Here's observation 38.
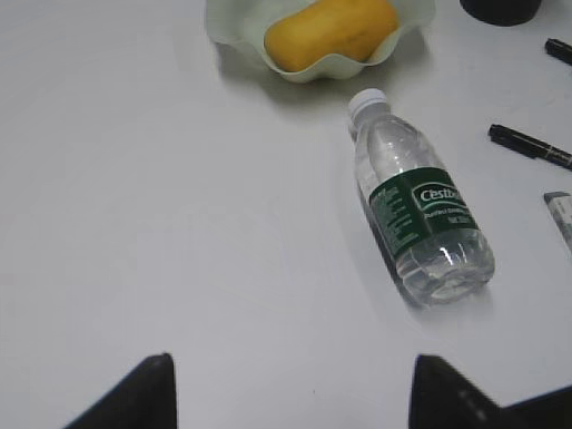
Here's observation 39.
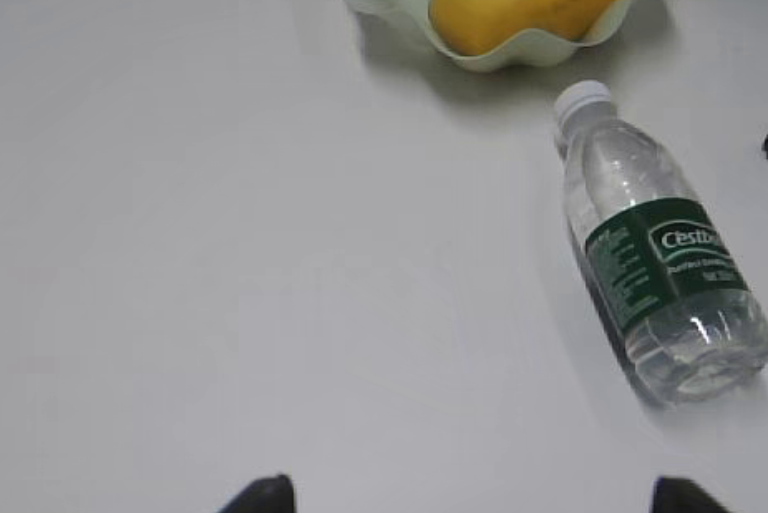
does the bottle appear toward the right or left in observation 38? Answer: right
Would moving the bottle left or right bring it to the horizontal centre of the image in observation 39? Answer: left
